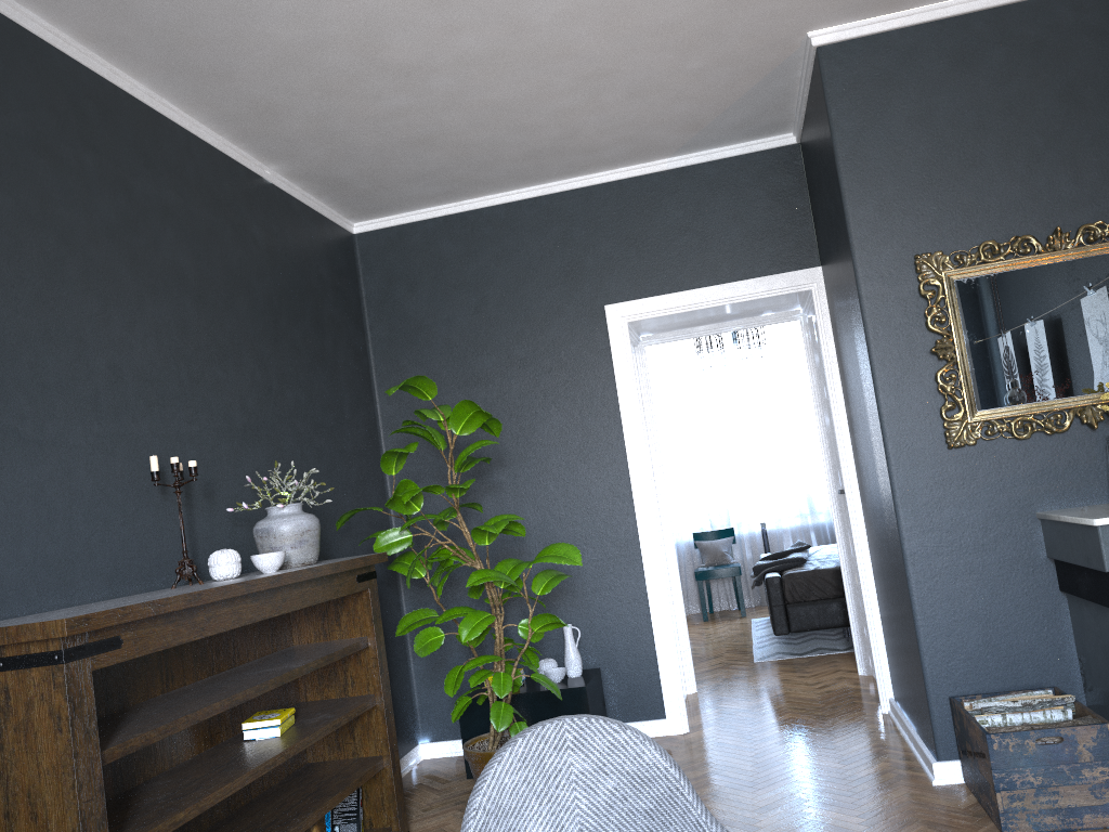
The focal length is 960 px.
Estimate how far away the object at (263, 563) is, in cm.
324.4
